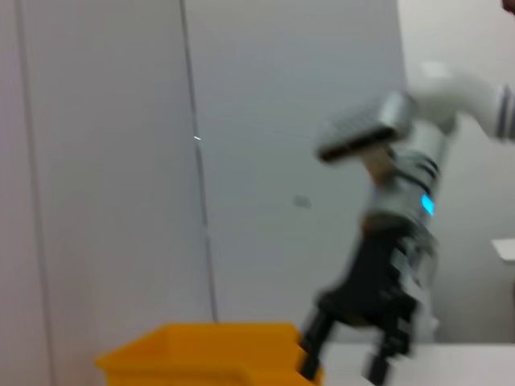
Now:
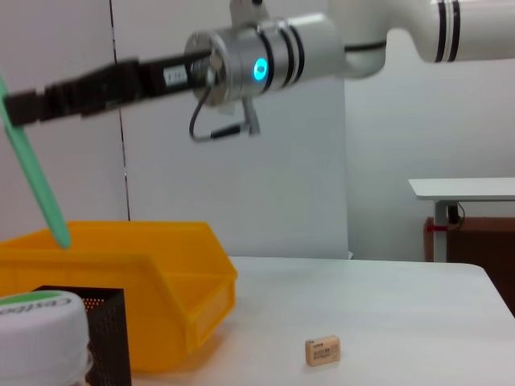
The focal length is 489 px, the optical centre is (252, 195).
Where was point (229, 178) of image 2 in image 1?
[306, 265]
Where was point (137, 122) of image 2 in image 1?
[217, 216]
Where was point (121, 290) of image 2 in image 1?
out of view
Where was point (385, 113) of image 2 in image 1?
[458, 173]
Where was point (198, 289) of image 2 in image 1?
out of view
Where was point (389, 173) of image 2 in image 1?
[468, 233]
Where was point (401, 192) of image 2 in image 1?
[484, 253]
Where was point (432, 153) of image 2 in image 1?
[513, 211]
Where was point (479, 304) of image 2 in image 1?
out of view
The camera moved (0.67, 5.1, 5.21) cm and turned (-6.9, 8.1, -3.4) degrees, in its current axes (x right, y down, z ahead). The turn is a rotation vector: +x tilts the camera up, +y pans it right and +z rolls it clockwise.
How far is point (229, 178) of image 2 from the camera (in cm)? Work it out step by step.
Match in image 1: (306, 265)
Lens distortion: small
Without the rotation = (306, 265) rotated by (6.9, -8.1, 3.4) degrees = (234, 206)
Parallax in y = 206 − 178 = 28 px
Pixels from centre = 206 − 195 = 11 px
Depth = (focal length × move down − pixels from centre × move ahead) ÷ parallax = (489 × 5.1 − 11 × 5.21) ÷ 28 = (2493.9 − 57.31) ÷ 28 = 2436.59 ÷ 28 = 87.0 cm
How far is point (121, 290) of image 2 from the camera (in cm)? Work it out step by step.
Match in image 1: out of view, so can't triangulate
Depth by eye ≈ 36.4 cm
